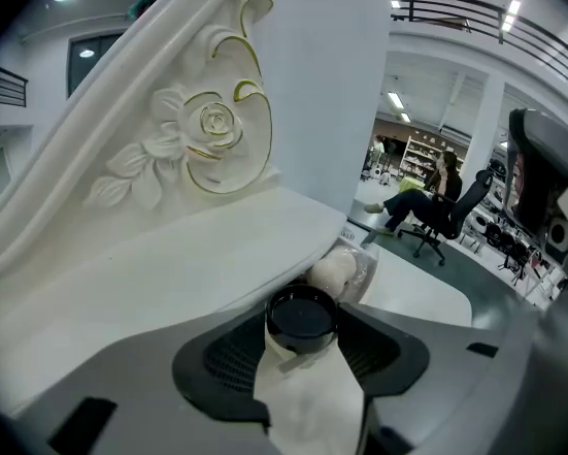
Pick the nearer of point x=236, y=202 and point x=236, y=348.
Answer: point x=236, y=348
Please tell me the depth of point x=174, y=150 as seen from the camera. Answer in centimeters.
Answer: approx. 12.8 centimetres
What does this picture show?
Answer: A gripper holds a round black-topped object near ornate white furniture with a carved rose, while a person sits on an office chair in a large room behind.
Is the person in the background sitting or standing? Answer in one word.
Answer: Sitting
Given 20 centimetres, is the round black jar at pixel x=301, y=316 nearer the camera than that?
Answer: yes
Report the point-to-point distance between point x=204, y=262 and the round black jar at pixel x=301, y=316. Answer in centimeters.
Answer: approx. 9.2 centimetres
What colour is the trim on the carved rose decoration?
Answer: Gold
